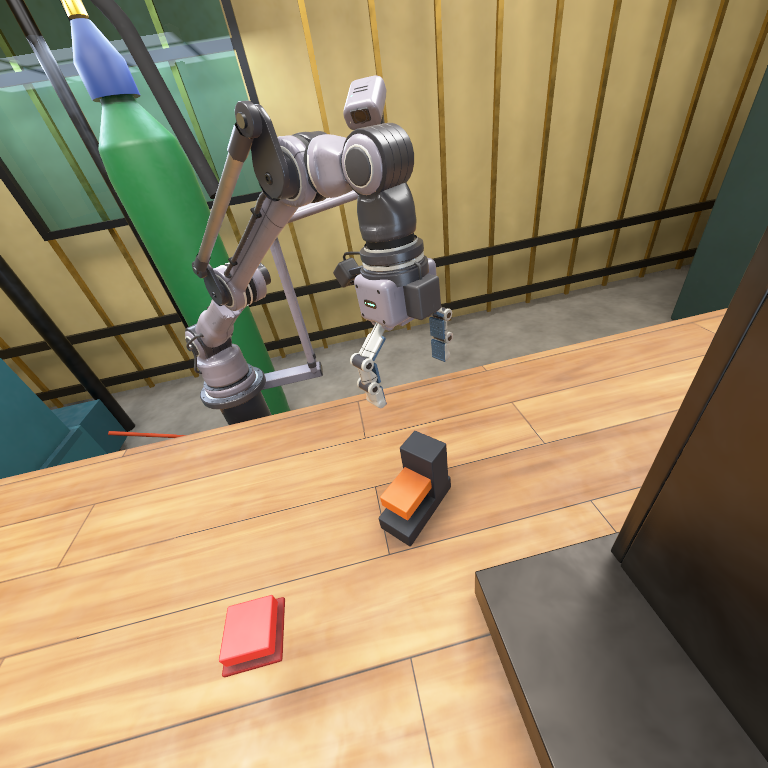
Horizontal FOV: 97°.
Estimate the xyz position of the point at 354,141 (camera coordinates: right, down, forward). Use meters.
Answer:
(-0.024, -0.194, 0.273)

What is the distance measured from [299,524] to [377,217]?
50.4 centimetres

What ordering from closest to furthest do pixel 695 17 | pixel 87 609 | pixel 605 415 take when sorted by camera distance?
1. pixel 87 609
2. pixel 605 415
3. pixel 695 17

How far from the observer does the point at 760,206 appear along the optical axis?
5.910ft

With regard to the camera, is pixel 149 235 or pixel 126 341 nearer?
pixel 149 235

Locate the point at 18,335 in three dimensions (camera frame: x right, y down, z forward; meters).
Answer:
(-2.580, -0.342, 2.406)

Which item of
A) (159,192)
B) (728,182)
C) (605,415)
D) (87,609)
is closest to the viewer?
(87,609)

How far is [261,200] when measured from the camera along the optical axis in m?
0.371

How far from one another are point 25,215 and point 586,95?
11.770 ft

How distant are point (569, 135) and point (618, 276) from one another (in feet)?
4.337

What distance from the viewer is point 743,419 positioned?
0.782ft

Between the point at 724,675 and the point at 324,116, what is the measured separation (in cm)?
249.4

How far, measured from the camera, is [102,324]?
2.470 meters

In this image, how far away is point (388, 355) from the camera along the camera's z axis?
8.626ft

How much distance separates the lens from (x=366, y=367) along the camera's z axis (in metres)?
0.357

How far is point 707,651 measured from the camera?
31.4 cm

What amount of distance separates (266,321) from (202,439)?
80.23 inches

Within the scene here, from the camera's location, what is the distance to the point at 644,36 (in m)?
2.114

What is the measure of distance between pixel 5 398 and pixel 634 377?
1.985 metres

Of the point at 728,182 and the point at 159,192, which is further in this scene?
the point at 728,182

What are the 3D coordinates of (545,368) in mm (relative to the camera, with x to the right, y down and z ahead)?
(395, -38, 834)

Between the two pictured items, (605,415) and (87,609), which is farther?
(605,415)

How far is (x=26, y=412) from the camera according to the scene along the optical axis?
129.6cm
